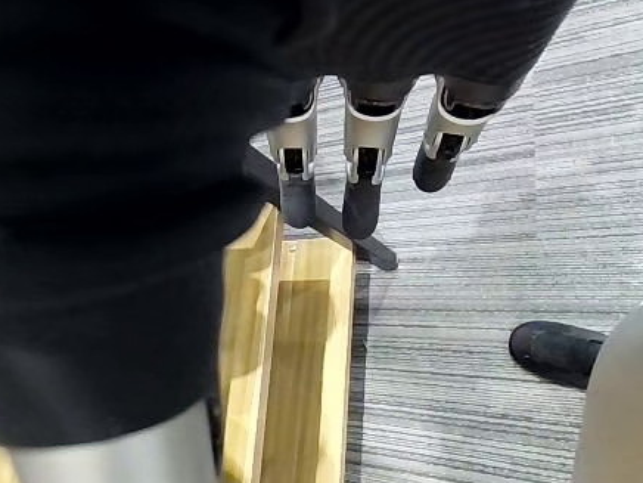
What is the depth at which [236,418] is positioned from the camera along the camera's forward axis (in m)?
0.357

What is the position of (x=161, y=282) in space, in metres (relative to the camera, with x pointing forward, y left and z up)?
(0.060, 0.022, -0.006)

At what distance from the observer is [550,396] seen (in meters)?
0.488

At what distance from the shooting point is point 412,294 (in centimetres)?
58.8

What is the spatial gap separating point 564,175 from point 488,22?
537 mm

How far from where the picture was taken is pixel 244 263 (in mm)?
383

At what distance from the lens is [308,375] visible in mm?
517

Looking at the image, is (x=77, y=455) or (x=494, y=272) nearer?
(x=77, y=455)

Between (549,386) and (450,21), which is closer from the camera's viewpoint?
(450,21)

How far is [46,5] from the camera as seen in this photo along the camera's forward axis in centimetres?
4.3

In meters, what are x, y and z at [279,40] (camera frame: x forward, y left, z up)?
(0.061, 0.006, 0.027)

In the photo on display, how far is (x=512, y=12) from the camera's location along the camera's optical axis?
0.243ft

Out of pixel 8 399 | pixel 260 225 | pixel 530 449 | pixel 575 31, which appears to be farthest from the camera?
pixel 575 31

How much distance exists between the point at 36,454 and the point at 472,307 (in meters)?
0.538

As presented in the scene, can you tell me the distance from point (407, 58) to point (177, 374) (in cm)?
6.6

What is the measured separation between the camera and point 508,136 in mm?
581

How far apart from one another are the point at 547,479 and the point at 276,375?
318 millimetres

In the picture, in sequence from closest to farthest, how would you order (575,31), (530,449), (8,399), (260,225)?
(8,399), (260,225), (530,449), (575,31)

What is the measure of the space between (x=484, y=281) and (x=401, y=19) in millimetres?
521

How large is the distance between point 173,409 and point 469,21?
0.081 m

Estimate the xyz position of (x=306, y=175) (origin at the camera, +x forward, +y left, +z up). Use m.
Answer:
(0.175, 0.006, 0.026)

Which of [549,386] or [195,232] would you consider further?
[549,386]

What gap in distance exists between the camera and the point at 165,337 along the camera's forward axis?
0.212 feet
